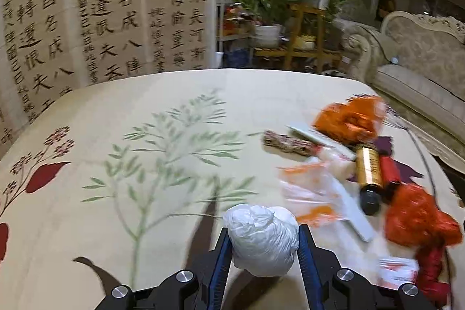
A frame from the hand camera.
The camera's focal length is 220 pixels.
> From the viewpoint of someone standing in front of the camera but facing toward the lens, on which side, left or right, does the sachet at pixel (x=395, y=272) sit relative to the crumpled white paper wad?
left
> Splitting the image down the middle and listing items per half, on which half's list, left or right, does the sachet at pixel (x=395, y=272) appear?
right
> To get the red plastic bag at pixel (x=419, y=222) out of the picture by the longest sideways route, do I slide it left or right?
left
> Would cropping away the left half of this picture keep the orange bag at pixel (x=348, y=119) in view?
yes
